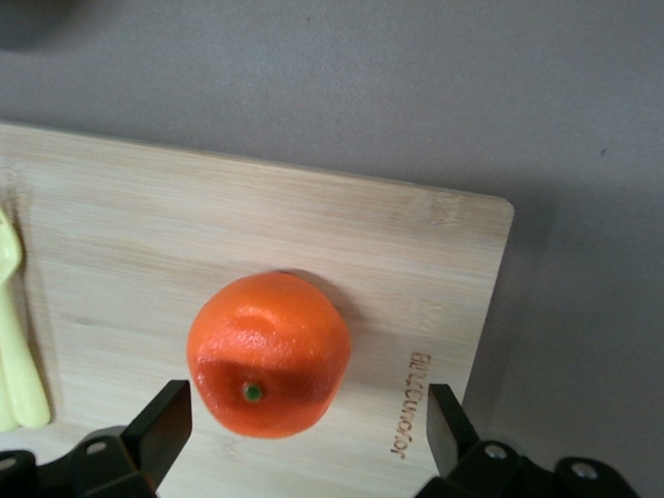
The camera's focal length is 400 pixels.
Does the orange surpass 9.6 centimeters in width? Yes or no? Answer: No
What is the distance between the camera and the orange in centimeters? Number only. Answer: 16.6
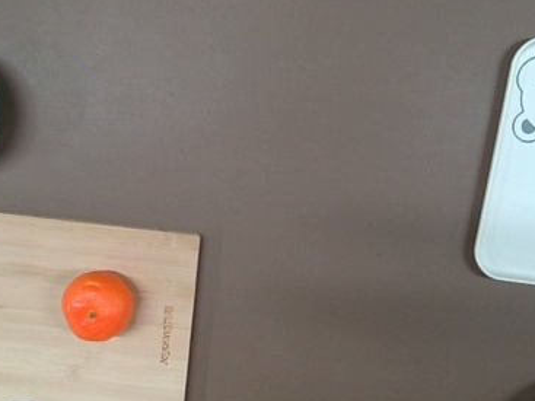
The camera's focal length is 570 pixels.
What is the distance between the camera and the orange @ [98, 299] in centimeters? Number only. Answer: 58.4
